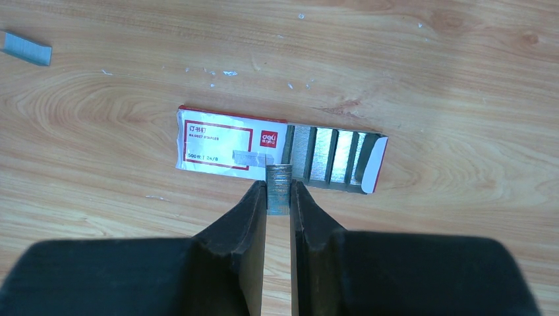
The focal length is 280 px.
I need the actual distance from the spot at pixel (526, 96) to the spot at pixel (472, 62), not the on-screen one. I need it in inches.
1.6 inches
How much further from the lens than the spot at pixel (442, 297) is the spot at pixel (116, 17)? I need it in inches.
5.5 inches
What's the spatial distance between the spot at pixel (103, 105) and the spot at pixel (442, 297)? I need it in inches.
8.2 inches
how about the spot at pixel (526, 96), is it farther than 10 inches from the camera
Yes or no?
no
From the viewpoint of this shot, is the spot at pixel (103, 105) under 17 inches away? Yes or no?
yes
Tell me how far into the scene the spot at pixel (249, 97) sits, measured from the camera. I need it in inches.
7.0 inches
Does the gap between the lens and the spot at pixel (540, 163) exceed 20 inches? Yes or no?
no
